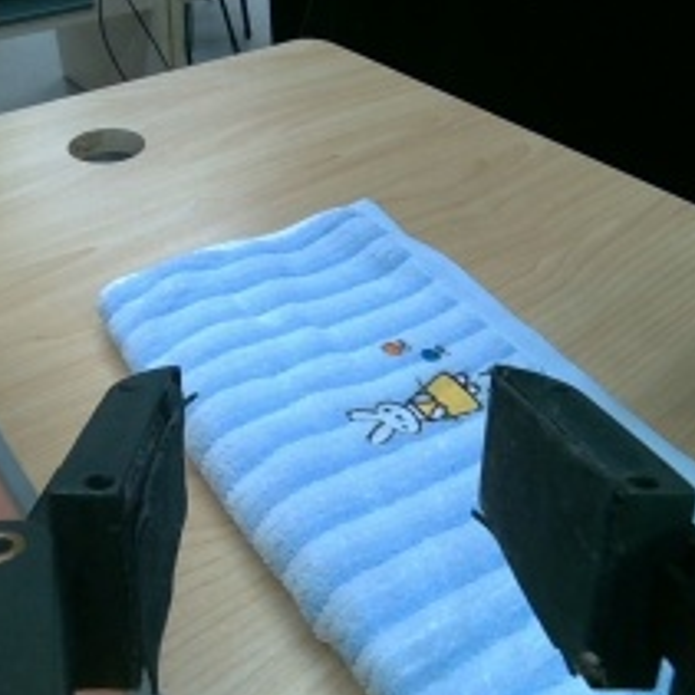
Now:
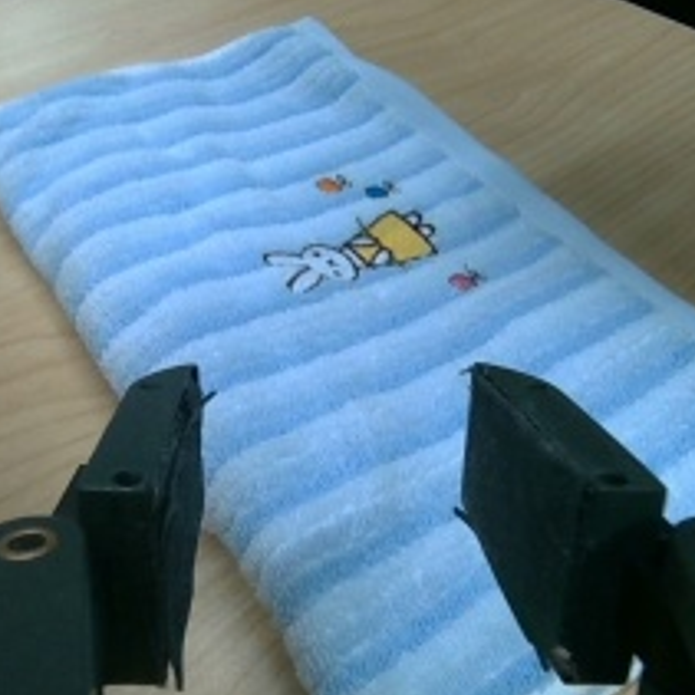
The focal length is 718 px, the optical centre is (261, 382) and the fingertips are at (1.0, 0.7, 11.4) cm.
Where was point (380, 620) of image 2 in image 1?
out of view
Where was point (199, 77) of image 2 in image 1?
[279, 251]
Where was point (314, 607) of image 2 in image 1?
out of view
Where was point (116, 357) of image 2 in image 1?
[240, 498]
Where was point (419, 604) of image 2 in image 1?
out of view
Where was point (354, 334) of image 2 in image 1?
[422, 479]
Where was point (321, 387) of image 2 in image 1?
[402, 525]
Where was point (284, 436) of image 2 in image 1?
[380, 567]
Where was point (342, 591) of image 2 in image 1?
[434, 690]
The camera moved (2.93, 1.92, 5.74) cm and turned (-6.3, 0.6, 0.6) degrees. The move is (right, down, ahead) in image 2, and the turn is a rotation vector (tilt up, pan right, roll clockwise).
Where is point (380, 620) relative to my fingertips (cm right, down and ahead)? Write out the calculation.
Match in image 1: out of view, so can't triangulate
Depth by eye ≈ 14.4 cm
Right of the camera = (x - centre x) × depth / focal length = (380 - 261) × 14.4 / 718 = 2.4 cm
Down from the camera = (y - centre y) × depth / focal length = (620 - 382) × 14.4 / 718 = 4.8 cm
Offset = (right, down, depth) - fingertips = (2.4, 4.8, 14.4) - (1.0, 0.7, 11.4) = (1.4, 4.1, 3.0) cm
Between the fingers? no
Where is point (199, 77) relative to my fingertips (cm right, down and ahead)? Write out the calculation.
Match in image 1: (279, 251)
Lens distortion: small
With the camera's turn undone = (279, 251) rotated by (6.3, -0.6, -0.6) degrees = (270, 167)
Shift in y = 167 - 77 = 90 px
Pixels from centre = 167 - 382 = -215 px
Depth = (focal length × move down - pixels from centre × move ahead) / shift = (718 × 1.92 - (-215) × 5.74) / 90 = (1378.56 - (-1234.1)) / 90 = 2612.66 / 90 = 29.0 cm
Right of the camera = (x - centre x) × depth / focal length = (199 - 261) × 29.0 / 718 = -2.5 cm
Down from the camera = (y - centre y) × depth / focal length = (77 - 382) × 29.0 / 718 = -12.3 cm
Offset = (right, down, depth) - fingertips = (-2.5, -12.3, 29.0) - (1.0, 0.7, 11.4) = (-3.5, -13.0, 17.6) cm
Between the fingers? no
